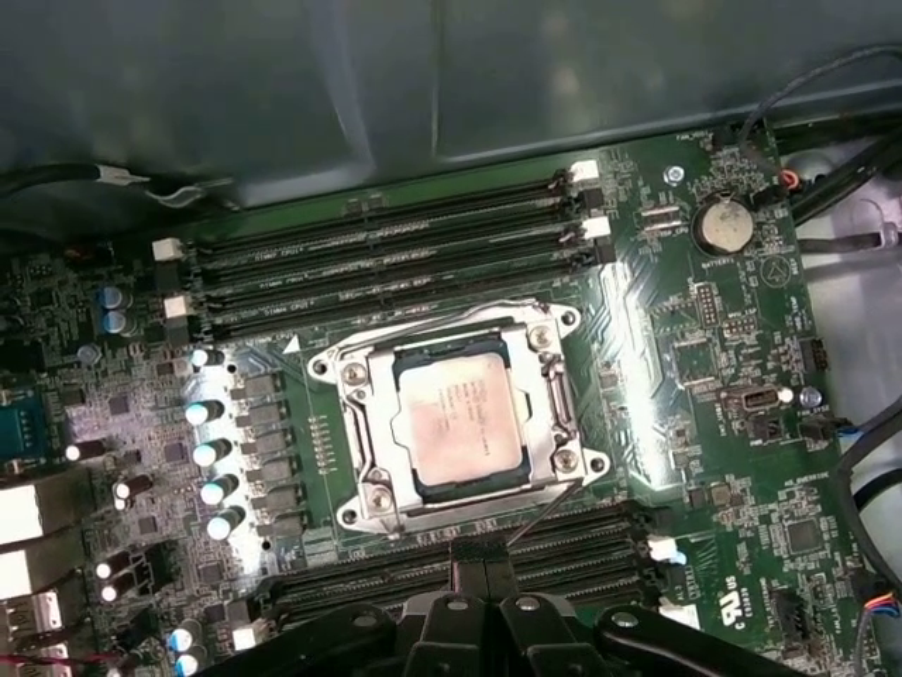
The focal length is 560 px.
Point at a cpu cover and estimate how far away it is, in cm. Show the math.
Location: (369, 423)
Edge pixels: (348, 440), (570, 394)
Size in pixels = sqrt((570 - 348)**2 + (440 - 394)**2) = 227 px
Real size ~ 8.3 cm
Depth = focal length * real size / size in pixels = 560 * 8.3 / 227 = 20.5 cm
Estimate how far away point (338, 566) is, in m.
0.20
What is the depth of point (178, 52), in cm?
11.6
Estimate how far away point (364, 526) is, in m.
0.20
